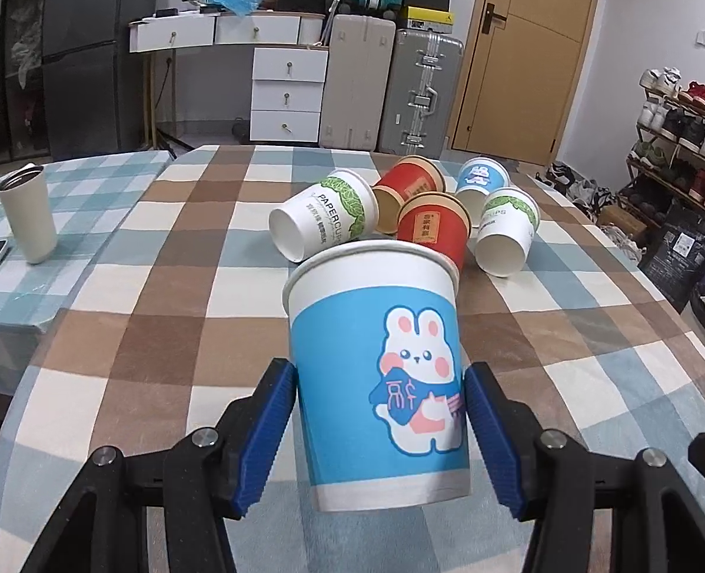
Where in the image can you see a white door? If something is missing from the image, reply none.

none

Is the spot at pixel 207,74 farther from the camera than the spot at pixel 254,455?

yes

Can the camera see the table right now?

yes

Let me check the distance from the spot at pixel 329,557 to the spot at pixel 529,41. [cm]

Somewhere around 300.1 centimeters.

